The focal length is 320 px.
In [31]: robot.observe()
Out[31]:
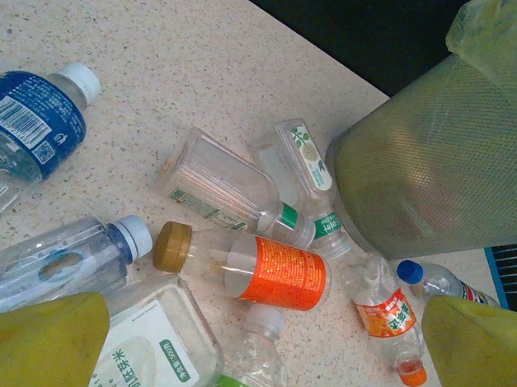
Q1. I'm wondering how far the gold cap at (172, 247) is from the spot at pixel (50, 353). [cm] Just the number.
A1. 17.4

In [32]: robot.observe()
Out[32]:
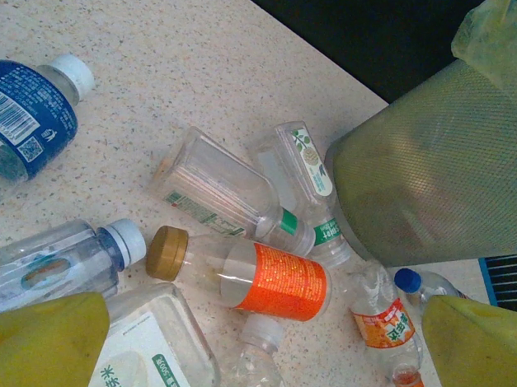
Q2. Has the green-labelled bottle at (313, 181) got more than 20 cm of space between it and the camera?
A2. Yes.

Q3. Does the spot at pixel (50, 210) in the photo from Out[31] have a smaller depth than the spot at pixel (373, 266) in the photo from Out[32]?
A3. Yes.

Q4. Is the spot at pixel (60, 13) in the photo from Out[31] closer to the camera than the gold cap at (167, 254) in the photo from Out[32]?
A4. No.

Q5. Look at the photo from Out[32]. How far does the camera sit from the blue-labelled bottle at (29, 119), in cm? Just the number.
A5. 18.3

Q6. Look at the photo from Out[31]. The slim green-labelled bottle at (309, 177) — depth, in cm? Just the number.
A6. 34.2

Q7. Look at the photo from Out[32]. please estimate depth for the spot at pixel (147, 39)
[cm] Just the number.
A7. 33.3

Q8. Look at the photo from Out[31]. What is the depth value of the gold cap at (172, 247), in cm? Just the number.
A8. 24.4

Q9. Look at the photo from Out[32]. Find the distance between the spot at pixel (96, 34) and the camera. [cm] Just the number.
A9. 29.7

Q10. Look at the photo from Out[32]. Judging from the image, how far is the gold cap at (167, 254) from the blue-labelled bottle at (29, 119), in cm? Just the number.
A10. 11.8

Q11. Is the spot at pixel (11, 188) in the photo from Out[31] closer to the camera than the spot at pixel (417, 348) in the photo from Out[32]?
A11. Yes.

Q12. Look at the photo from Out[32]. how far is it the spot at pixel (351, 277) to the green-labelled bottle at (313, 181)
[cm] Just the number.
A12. 12.8

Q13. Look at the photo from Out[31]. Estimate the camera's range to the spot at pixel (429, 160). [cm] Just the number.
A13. 33.2

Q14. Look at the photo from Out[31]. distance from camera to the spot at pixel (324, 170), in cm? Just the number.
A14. 36.0

